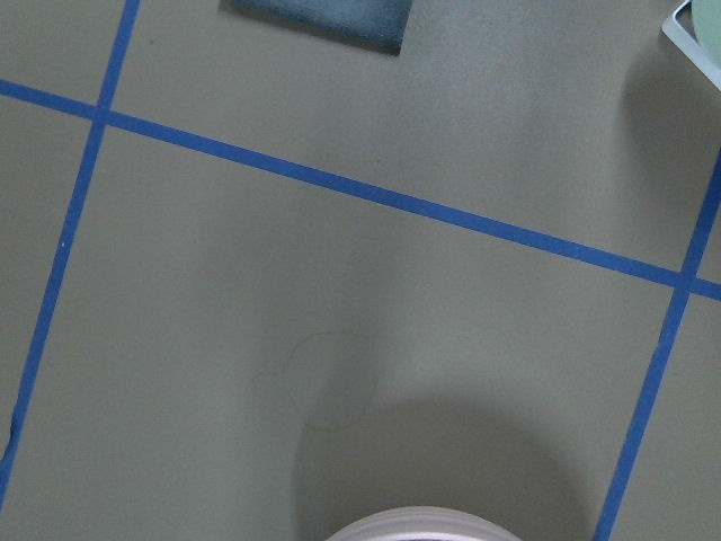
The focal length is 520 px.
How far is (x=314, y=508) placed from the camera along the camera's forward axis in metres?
0.350

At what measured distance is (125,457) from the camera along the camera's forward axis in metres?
0.359

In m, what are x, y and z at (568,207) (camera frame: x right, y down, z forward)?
(0.131, -0.039, 0.331)

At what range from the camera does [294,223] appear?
1.132 ft

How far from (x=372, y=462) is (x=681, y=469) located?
197 millimetres

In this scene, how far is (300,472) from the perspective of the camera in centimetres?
35.0

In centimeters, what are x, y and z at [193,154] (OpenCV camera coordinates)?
(-11.3, -7.6, 34.9)

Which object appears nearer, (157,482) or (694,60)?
(694,60)

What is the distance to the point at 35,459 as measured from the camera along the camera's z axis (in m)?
0.365

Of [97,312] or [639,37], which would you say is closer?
[639,37]

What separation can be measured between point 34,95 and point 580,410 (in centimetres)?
42.2

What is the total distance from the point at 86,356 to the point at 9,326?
6.0 cm

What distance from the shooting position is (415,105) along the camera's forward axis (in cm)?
33.6

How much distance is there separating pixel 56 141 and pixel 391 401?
0.288 meters

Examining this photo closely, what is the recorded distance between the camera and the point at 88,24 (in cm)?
35.2

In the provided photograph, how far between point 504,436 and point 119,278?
0.277 metres

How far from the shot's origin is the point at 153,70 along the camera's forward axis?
34.9 cm

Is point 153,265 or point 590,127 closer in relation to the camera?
point 590,127

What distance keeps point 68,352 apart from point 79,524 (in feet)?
0.399

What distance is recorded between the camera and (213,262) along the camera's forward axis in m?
0.350

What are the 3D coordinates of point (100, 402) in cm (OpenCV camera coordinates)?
(-18.0, 9.3, 35.9)
